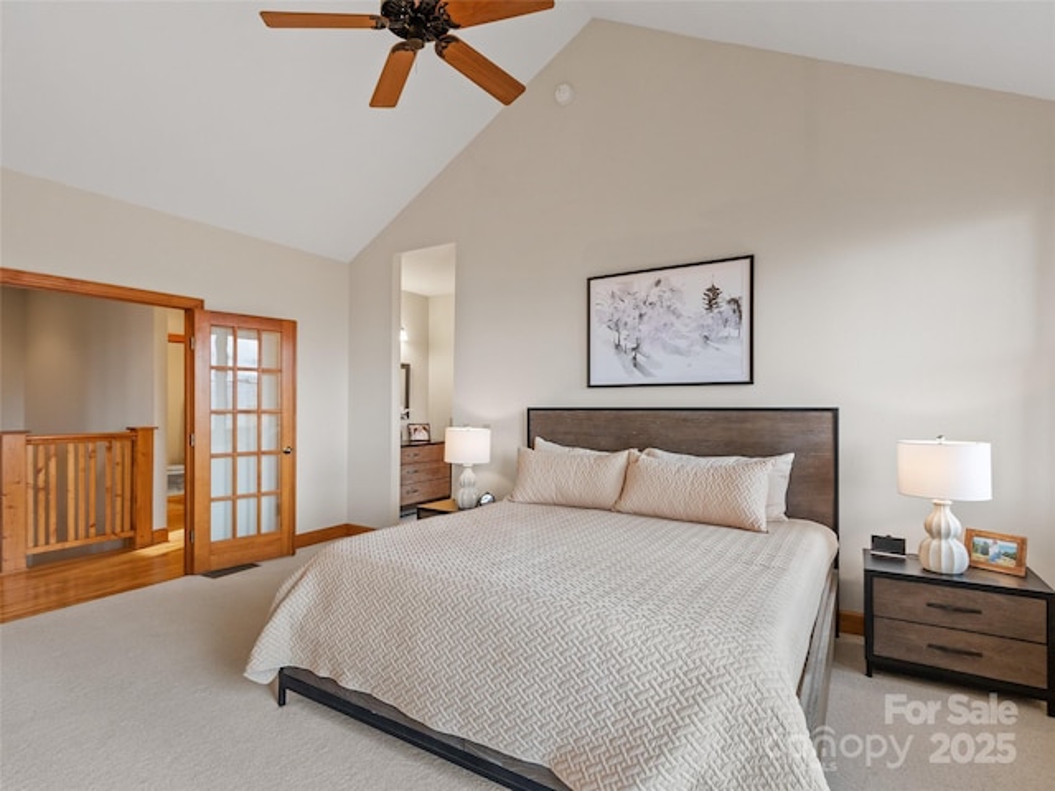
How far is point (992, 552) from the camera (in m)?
2.545
